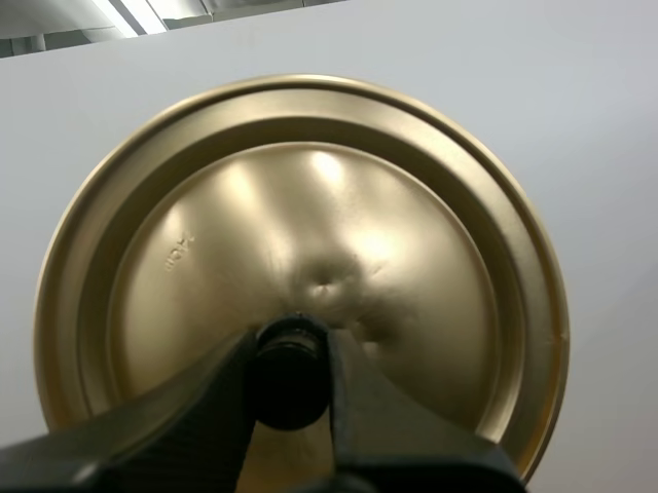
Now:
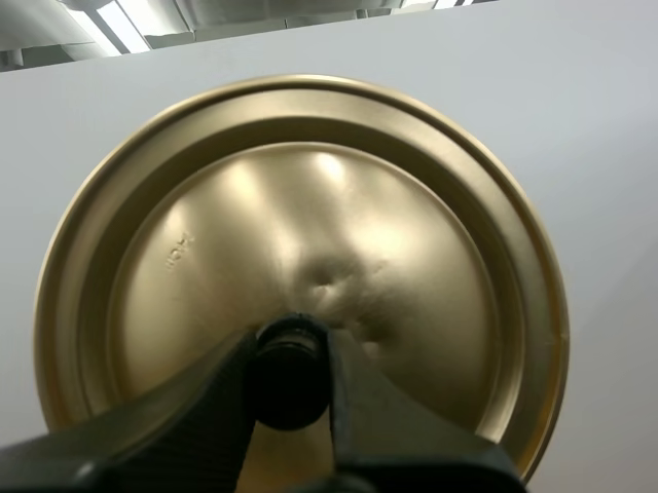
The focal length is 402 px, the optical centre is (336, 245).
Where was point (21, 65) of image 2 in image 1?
[41, 49]
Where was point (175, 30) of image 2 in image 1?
[193, 13]
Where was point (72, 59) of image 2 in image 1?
[89, 42]
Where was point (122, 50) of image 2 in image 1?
[140, 33]
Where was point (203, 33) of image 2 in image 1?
[220, 15]
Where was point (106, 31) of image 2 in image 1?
[125, 15]
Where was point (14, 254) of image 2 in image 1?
[42, 234]
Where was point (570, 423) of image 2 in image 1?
[593, 411]
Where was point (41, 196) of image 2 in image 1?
[66, 177]
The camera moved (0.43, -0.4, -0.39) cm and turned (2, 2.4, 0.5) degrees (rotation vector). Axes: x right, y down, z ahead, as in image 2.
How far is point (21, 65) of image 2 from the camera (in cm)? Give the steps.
Match in image 1: (41, 49)
Lens distortion: small
Corrected for the turn = (41, 49) rotated by (-2, -2.4, -0.5) degrees = (18, 63)
Parallax in x = 18 - 21 = -3 px, too small to triangulate
Depth by eye ~ 260.2 cm
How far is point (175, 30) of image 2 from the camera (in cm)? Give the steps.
Match in image 1: (193, 13)
Lens distortion: small
Corrected for the turn = (193, 13) rotated by (-2, -2.4, -0.5) degrees = (175, 29)
Parallax in y = 29 - 30 = -1 px, too small to triangulate
Depth by eye ~ 233.1 cm
